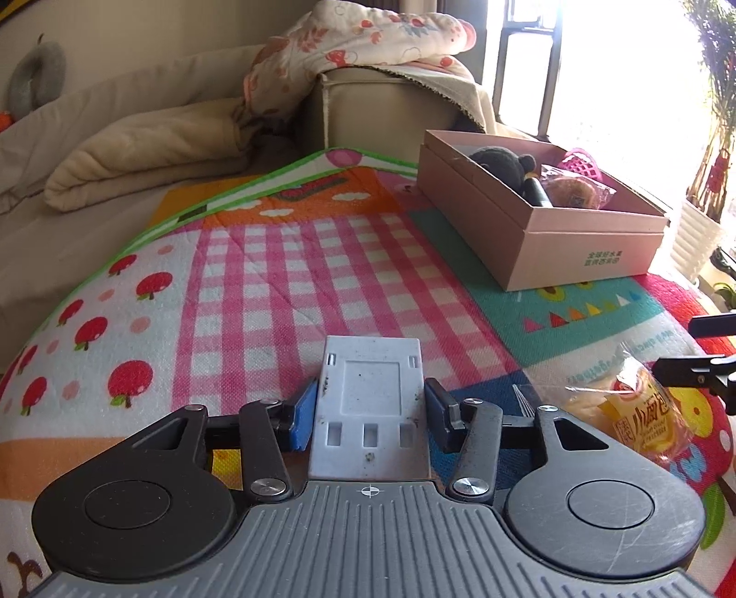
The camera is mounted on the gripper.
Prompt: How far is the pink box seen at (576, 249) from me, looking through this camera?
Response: 8.8 inches

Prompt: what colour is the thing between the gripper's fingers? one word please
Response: white

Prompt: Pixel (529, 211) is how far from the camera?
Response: 7.8 inches

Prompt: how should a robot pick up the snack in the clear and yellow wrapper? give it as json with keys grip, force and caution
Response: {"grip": "pinch gently across the body of the packet", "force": "light", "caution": "don't crush the contents or tear the thin wrapper"}

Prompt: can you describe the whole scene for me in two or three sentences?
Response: a gripper is reaching over a colourful patterned cloth with pink checks and red fruit prints, in a room with a bright window. an open pink box with assorted items inside sits towards the back right, and there's a small wrapped snack nearer the front. behind it all are a beige sofa with folded bedding and a potted plant by the window.

